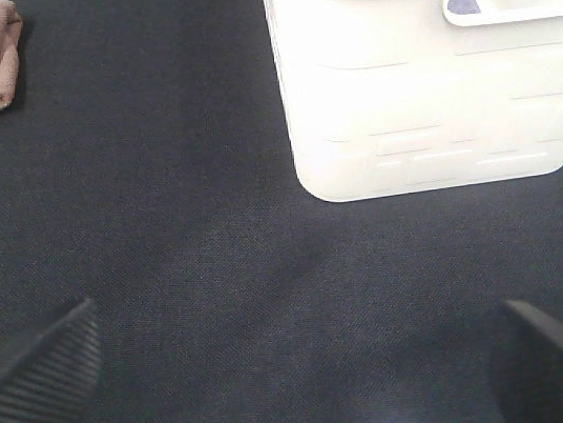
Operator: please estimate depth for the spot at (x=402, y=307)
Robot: 35.7 centimetres
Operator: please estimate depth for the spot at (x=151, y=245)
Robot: 38.6 centimetres
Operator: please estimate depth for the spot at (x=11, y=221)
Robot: 39.9 centimetres
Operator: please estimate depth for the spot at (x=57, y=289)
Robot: 36.8 centimetres
